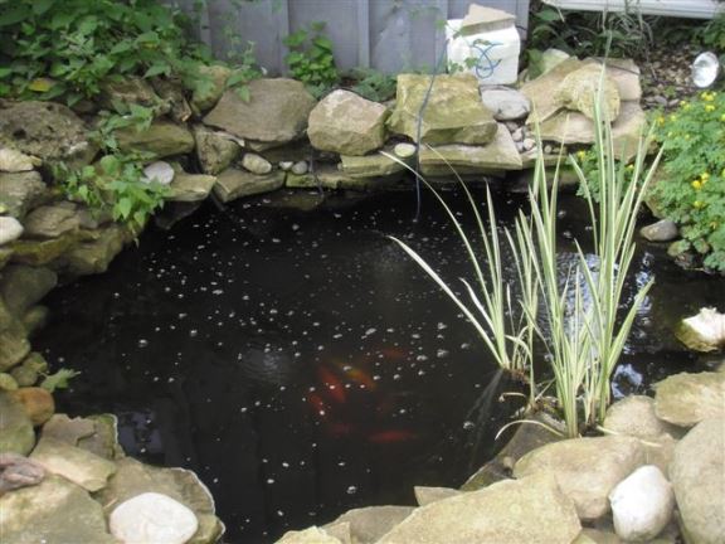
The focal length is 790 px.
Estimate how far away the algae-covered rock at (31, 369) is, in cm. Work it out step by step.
Opposite edges: (16, 383), (44, 358)
Real size ≈ 10.4 cm
Size in the image = √((44 - 16)² + (383 - 358)²) = 38 px
Distance from the camera = focal length · real size / size in the image = 790 · 10.4 / 38 = 216.2 cm
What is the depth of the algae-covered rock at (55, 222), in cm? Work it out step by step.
Opposite edges: (23, 226), (80, 215)
Real size ≈ 21.8 cm
Size in the image = √((80 - 23)² + (226 - 215)²) = 58 px
Distance from the camera = focal length · real size / size in the image = 790 · 21.8 / 58 = 296.9 cm
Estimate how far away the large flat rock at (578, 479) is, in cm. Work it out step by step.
Opposite edges: (515, 463), (644, 462)
Real size ≈ 28.7 cm
Size in the image = √((644 - 515)² + (463 - 462)²) = 129 px
Distance from the camera = focal length · real size / size in the image = 790 · 28.7 / 129 = 175.8 cm
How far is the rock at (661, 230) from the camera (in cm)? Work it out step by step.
Opposite edges: (642, 237), (676, 224)
Real size ≈ 15.0 cm
Size in the image = √((676 - 642)² + (237 - 224)²) = 36 px
Distance from the camera = focal length · real size / size in the image = 790 · 15.0 / 36 = 329.2 cm
